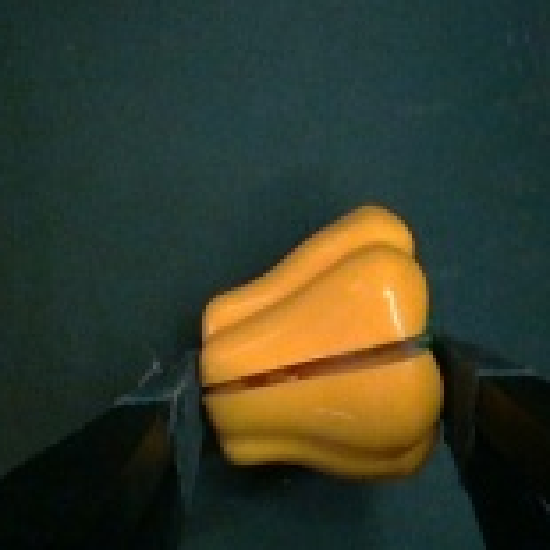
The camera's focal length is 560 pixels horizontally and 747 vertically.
For this image, is the camera closer to the spot at pixel column 480, row 466 or not, when compared with the spot at pixel column 289, row 79?
yes
Is the spot at pixel column 1, row 136 out past 0.4 metres from the camera?
no
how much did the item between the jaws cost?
Can't tell its price from a photo.
Which sits further from the lens, the point located at column 51, row 136 or the squash located at column 324, row 345?
point located at column 51, row 136
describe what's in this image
A glossy yellow-orange toy-like bell pepper with a dark seam across it sits between two dark gripper fingers over a dark bluish-green surface.
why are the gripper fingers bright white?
They're not white, they're dark.
